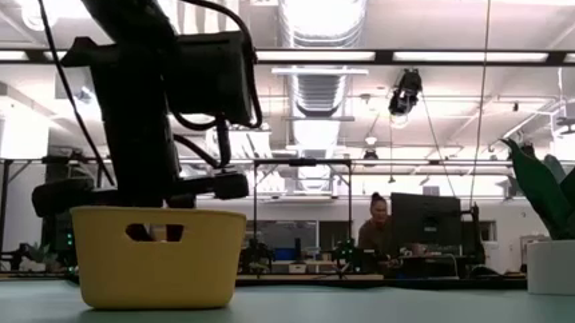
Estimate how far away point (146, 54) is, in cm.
40.9
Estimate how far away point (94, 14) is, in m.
0.358
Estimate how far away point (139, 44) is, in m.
0.392
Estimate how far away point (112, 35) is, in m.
0.376
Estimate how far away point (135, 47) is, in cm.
39.5
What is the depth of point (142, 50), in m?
0.401
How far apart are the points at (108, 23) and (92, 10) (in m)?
0.017
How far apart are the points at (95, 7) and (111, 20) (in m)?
0.016
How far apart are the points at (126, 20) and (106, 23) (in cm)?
1.6
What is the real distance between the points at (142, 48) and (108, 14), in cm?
4.2
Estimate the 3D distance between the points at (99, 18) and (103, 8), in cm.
0.8
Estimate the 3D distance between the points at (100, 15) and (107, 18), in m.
0.006
